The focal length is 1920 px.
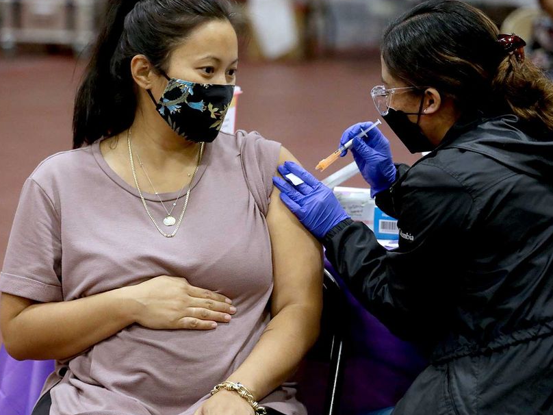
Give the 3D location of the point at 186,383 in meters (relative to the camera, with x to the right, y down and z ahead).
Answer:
(-0.18, 0.35, 3.84)

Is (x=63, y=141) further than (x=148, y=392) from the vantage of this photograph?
Yes

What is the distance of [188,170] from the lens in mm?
4229

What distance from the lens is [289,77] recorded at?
16113mm

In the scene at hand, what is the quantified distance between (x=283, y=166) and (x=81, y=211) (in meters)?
0.49

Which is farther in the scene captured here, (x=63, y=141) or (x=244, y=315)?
(x=63, y=141)

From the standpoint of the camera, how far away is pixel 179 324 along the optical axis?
12.7 feet

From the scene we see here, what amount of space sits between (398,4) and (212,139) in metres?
14.6

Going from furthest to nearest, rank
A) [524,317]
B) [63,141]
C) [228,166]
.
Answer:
[63,141], [228,166], [524,317]

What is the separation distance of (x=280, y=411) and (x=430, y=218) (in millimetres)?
591

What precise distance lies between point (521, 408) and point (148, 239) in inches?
35.5

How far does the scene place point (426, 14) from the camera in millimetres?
3699

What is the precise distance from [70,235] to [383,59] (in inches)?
28.8

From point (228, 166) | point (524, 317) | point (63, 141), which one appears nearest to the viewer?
point (524, 317)

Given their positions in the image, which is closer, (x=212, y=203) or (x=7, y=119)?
(x=212, y=203)

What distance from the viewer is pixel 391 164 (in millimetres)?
4373

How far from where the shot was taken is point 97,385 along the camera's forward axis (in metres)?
3.87

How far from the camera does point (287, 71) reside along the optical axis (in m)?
16.6

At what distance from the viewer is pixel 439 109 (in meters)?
3.78

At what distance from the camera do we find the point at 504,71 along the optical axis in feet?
12.1

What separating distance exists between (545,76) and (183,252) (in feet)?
2.69

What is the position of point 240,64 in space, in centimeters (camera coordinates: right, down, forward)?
(-31, -125, 1676)

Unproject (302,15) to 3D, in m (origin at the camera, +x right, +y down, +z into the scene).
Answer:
(0.25, -1.80, 17.97)
